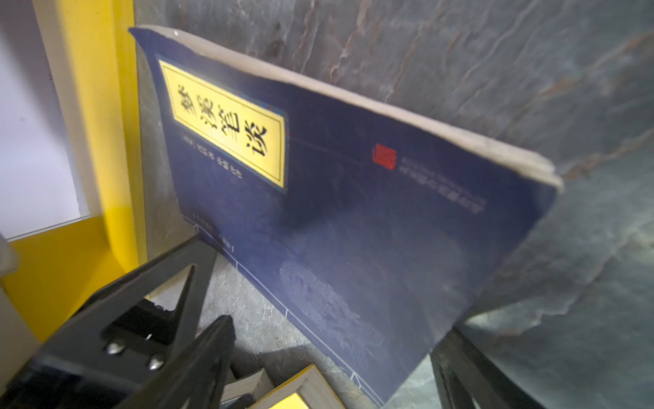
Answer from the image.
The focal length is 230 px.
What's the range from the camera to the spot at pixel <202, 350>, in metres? Around 0.074 metres
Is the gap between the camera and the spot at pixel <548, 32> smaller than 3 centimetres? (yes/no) No
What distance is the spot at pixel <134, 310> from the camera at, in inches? Around 5.1 inches
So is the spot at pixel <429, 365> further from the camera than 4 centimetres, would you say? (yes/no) Yes
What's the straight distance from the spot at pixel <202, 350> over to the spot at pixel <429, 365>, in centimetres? Around 9.2 centimetres
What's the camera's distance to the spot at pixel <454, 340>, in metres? Around 0.077 metres
